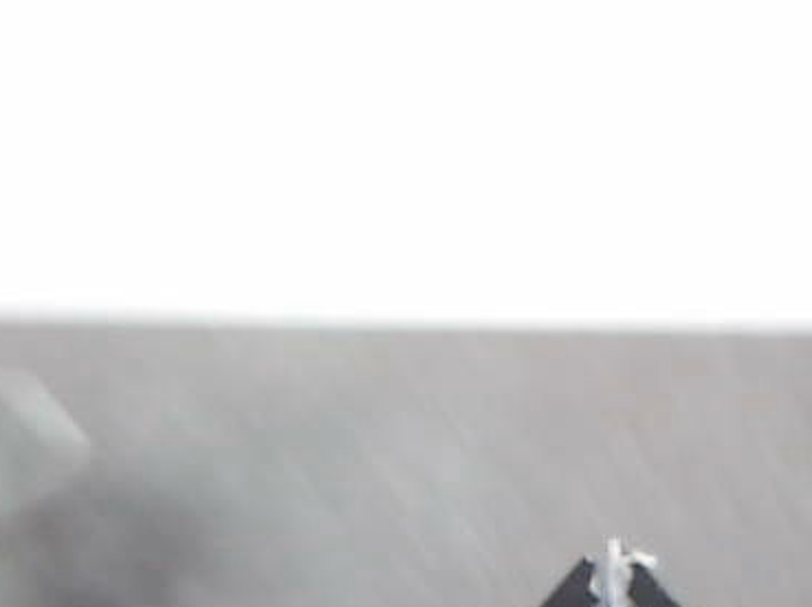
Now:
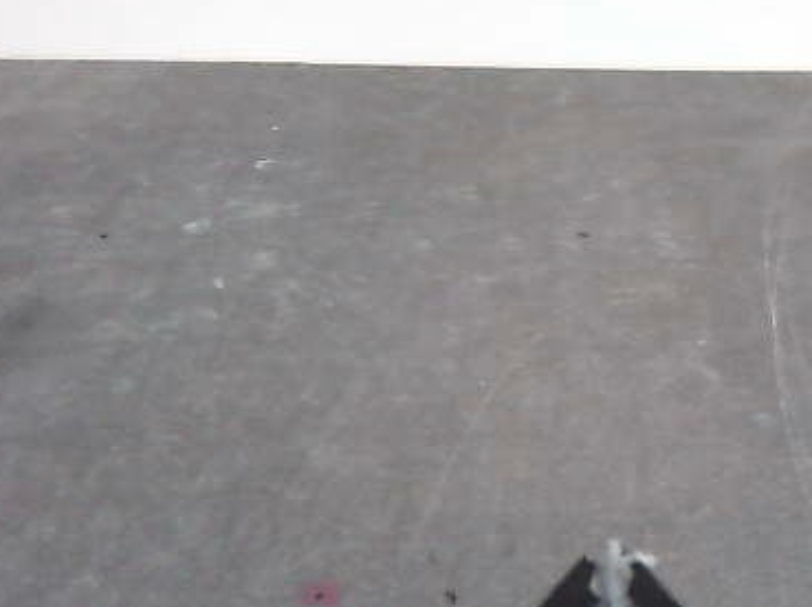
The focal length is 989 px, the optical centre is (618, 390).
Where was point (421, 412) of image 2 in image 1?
out of view
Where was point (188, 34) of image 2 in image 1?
[404, 290]
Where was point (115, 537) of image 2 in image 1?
out of view
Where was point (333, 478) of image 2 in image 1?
out of view
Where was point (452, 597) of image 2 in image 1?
out of view
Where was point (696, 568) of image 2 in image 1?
out of view
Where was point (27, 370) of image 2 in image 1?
out of view
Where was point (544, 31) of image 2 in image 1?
[709, 287]
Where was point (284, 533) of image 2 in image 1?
out of view
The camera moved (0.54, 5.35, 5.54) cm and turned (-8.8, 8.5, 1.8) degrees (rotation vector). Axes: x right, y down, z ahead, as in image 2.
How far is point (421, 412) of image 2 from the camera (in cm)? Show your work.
Same point in image 1: out of view, so can't triangulate
Estimated depth ≈ 36.5 cm
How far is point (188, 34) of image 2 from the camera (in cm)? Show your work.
Same point in image 1: (404, 290)
Lens distortion: small
Without the rotation = (404, 290) rotated by (8.8, -8.5, -1.8) degrees = (229, 134)
Shift in y = 134 − 34 = 100 px
Pixels from centre = 134 − 390 = -256 px
Depth = (focal length × move down − pixels from centre × move ahead) / shift = (989 × 5.35 − (-256) × 5.54) / 100 = (5291.15 − (-1418.24)) / 100 = 6709.39 / 100 = 67.1 cm
